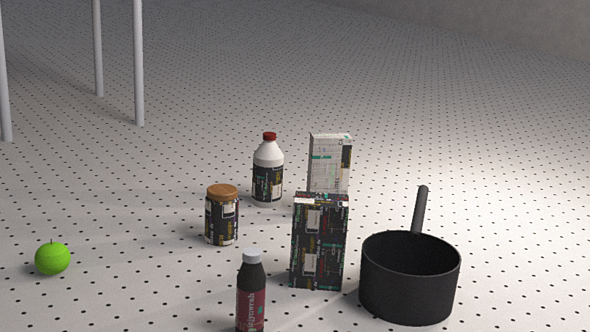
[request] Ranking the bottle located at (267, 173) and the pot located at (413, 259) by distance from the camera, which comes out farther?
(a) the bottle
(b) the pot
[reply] a
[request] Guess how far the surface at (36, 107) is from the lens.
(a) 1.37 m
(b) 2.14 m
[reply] b
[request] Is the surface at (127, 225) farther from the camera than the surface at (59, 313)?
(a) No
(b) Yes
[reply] b
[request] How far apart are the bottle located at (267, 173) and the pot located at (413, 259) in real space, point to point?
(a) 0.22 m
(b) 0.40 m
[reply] b
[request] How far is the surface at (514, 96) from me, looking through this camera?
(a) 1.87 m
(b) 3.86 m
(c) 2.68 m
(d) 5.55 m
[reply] c
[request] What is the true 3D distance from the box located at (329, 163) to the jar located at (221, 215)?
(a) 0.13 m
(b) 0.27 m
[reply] b
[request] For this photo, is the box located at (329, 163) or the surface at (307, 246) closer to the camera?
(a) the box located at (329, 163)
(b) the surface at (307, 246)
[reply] b
